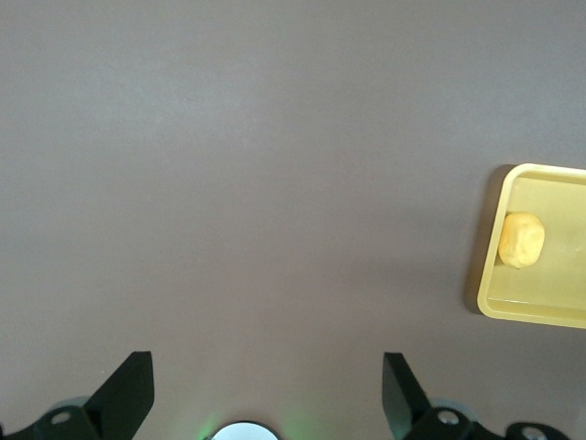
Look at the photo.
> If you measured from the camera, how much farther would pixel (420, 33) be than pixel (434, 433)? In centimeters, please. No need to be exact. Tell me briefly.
52cm behind.
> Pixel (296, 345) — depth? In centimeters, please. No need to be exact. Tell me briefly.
Roughly 71cm.
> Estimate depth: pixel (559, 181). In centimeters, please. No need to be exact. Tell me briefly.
About 64cm.
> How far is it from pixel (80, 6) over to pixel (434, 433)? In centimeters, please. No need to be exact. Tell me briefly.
~76cm
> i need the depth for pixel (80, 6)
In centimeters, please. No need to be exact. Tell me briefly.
About 63cm.
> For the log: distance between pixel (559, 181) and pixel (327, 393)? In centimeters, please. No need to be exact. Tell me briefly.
My estimate is 54cm.
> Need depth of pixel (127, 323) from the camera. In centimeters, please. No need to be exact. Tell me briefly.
Looks like 72cm.
